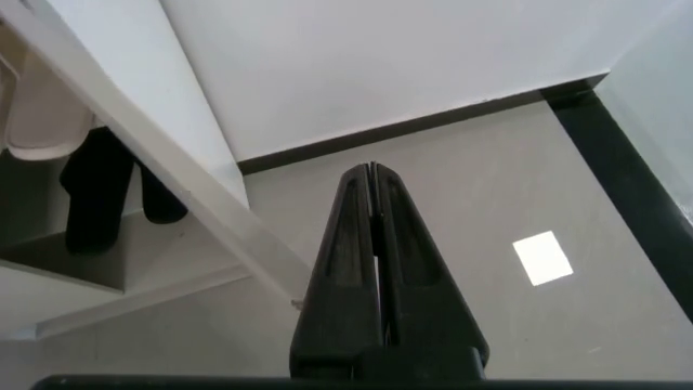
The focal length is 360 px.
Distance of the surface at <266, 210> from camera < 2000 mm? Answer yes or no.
yes

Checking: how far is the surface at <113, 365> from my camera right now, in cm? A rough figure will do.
~81 cm

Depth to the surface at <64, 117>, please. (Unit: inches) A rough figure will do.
~15 in

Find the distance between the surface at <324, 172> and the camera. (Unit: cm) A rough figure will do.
~93 cm

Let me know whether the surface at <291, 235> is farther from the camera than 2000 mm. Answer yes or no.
no

